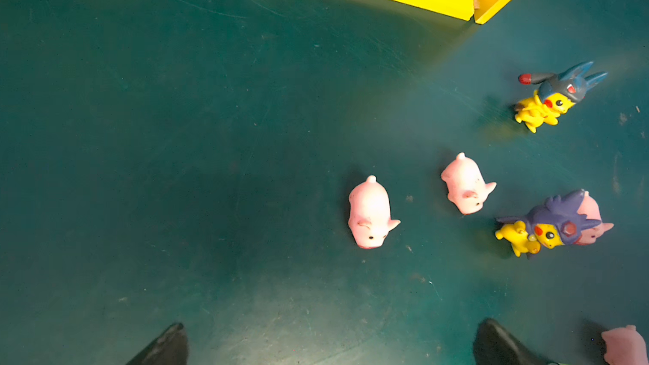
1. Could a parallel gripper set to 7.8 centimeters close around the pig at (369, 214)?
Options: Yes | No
Yes
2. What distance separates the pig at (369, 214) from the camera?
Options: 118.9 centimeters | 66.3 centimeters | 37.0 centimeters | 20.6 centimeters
20.6 centimeters
